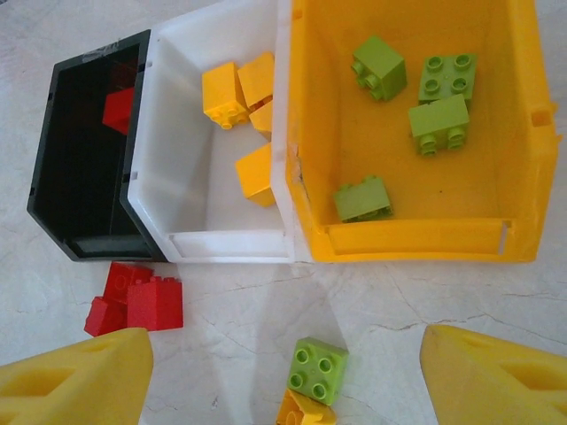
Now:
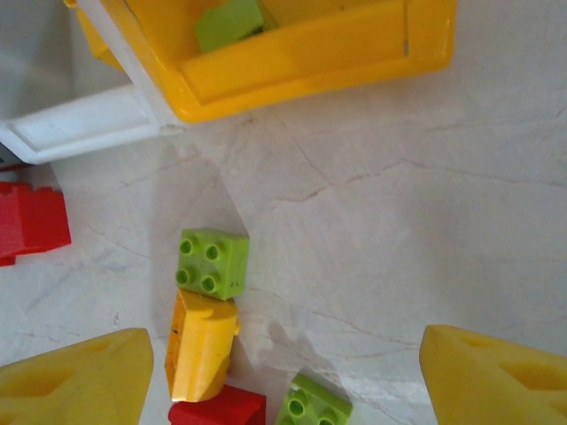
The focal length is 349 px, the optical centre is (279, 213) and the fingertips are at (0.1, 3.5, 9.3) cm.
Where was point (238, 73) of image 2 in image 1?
[370, 240]
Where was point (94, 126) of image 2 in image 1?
[239, 249]
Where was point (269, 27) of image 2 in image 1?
[392, 209]
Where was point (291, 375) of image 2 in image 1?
out of view
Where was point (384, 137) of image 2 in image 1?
[469, 293]
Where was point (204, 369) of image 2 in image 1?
out of view
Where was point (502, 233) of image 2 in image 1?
out of view
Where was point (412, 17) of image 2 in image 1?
[507, 234]
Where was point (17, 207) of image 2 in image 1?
[155, 294]
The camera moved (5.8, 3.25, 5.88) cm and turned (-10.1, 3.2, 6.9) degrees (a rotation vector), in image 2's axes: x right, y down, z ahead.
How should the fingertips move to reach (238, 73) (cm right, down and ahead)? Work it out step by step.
In image 1: (370, 240)
Lens distortion: small
Without the rotation = (370, 240) rotated by (10.1, -3.2, -6.9) degrees = (349, 169)
Shift in x = 349 - 238 = 111 px
Pixels from centre = 349 - 279 = 70 px
Depth = (focal length · move right - pixels from centre · move ahead) / shift = (349 · 5.8 - 70 · 5.88) / 111 = (2024.2 - 411.6) / 111 = 1612.6 / 111 = 14.5 cm
Right of the camera = (x - centre x) · depth / focal length = (238 - 279) · 14.5 / 349 = -1.7 cm
Down from the camera = (y - centre y) · depth / focal length = (73 - 213) · 14.5 / 349 = -5.8 cm
Offset = (right, down, depth) - fingertips = (-1.7, -5.8, 14.5) - (0.1, 3.5, 9.3) = (-1.8, -9.3, 5.2) cm
Between the fingers? no
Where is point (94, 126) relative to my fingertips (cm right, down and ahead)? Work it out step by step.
In image 1: (239, 249)
Lens distortion: small
Without the rotation = (239, 249) rotated by (10.1, -3.2, -6.9) degrees = (220, 193)
Shift in x = 220 - 94 = 126 px
Pixels from centre = 220 - 279 = -59 px
Depth = (focal length · move right - pixels from centre · move ahead) / shift = (349 · 5.8 - (-59) · 5.88) / 126 = (2024.2 - (-346.92)) / 126 = 2371.12 / 126 = 18.8 cm
Right of the camera ≈ -10.1 cm
Down from the camera ≈ -4.8 cm
Offset = (right, down, depth) - fingertips = (-10.1, -4.8, 18.8) - (0.1, 3.5, 9.3) = (-10.2, -8.3, 9.5) cm
Between the fingers? no
